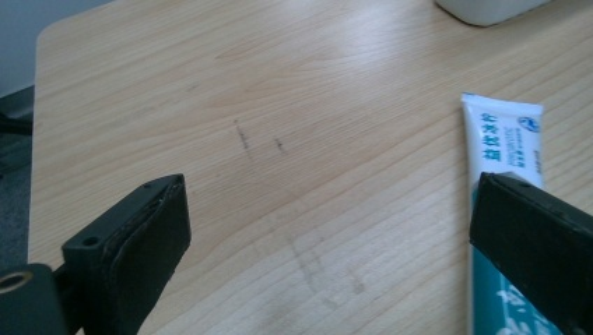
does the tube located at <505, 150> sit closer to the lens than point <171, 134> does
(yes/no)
yes

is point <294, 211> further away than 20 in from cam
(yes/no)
no

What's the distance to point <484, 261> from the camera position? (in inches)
I'd estimate 5.2 in.

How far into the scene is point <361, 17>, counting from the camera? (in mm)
It's 269 mm away.

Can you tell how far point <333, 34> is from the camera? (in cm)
Roughly 26.1 cm from the viewpoint.

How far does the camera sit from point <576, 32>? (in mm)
Maybe 224 mm.

